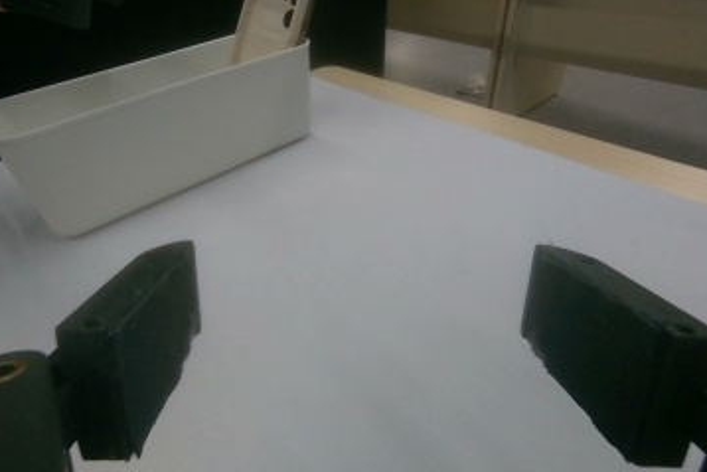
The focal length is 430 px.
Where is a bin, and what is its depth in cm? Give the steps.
Location: (151, 131)
Edge pixels: (13, 174), (308, 92)
Apparent span = sqrt((308 - 13)**2 + (174 - 92)**2) = 306 px
Physical span ~ 25.7 cm
Depth = focal length * physical span / apparent span = 430 * 25.7 / 306 = 36.1 cm
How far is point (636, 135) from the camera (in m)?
1.78
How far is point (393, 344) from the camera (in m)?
0.25
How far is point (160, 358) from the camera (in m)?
0.08
